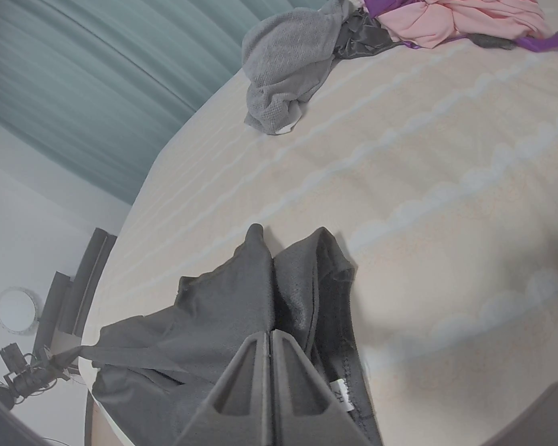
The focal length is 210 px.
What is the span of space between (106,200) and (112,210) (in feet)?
0.44

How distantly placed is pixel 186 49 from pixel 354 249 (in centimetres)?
161.1

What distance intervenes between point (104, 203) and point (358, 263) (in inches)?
111.13

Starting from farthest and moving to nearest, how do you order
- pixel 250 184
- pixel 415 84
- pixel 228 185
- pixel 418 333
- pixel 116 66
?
pixel 116 66 > pixel 228 185 > pixel 250 184 > pixel 415 84 > pixel 418 333

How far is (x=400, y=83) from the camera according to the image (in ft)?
0.61

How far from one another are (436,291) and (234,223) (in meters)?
0.21

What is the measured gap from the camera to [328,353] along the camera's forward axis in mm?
112

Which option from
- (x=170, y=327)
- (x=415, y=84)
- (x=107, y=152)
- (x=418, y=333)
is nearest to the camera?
(x=418, y=333)

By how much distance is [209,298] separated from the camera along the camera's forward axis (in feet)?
0.61

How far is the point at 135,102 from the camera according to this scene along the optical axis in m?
1.27

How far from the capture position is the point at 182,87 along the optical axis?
1.25m

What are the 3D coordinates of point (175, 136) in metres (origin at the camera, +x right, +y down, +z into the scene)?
(-0.623, -0.531, 1.123)

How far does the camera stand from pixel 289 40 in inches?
10.05

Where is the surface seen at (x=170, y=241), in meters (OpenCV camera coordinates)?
(-0.205, 0.034, 0.362)

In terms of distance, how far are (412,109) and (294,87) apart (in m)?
0.17

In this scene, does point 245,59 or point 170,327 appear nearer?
point 170,327

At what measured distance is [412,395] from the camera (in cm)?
7.8

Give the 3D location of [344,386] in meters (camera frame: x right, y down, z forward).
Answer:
(0.040, 0.095, 0.099)

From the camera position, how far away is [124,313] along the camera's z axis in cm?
37.4

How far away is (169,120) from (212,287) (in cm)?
173.5

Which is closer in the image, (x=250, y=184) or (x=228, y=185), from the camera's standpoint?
(x=250, y=184)

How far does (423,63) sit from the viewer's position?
176mm
